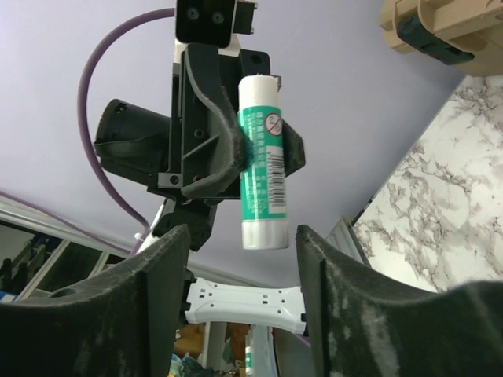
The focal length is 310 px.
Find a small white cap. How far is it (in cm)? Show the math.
Pixel: (266, 235)
Edge pixels: (242, 234), (288, 234)
Size in pixels = 288 - 242 = 46 px
Real size ~ 1.9 cm
Distance = focal length * real size / size in pixels = 310 * 1.9 / 46 = 12.8 cm
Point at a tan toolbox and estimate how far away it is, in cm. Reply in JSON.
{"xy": [458, 31], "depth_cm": 37.6}
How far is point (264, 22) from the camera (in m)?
0.556
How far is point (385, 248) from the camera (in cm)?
60.0
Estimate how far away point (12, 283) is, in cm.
211.6
